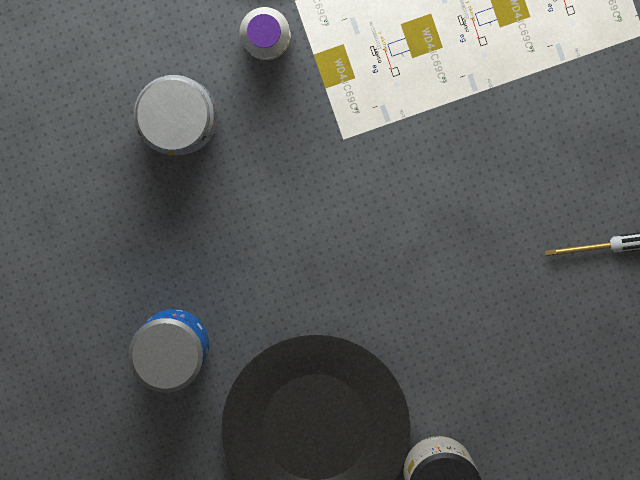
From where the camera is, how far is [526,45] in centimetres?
209.7

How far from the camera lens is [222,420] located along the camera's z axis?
6.869ft

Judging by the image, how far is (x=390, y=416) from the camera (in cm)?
209.9

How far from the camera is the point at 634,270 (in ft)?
6.908

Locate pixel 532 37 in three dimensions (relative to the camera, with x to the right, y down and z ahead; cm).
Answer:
(19.8, -18.9, 209.6)

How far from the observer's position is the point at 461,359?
210.9 centimetres

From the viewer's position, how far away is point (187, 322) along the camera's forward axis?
2.011 meters

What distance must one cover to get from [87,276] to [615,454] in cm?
52.3

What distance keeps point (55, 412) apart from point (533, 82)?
544 mm

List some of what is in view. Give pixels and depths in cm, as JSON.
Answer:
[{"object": "jar", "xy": [175, 115], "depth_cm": 199.1}, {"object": "can", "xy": [168, 350], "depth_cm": 198.6}]

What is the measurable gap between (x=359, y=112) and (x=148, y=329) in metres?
0.296

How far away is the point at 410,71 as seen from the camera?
2098mm

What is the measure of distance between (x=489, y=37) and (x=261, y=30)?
22.9cm

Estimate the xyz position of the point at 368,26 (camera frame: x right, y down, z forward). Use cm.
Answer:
(4.5, -19.9, 209.6)

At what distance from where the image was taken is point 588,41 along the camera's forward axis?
2.096 meters
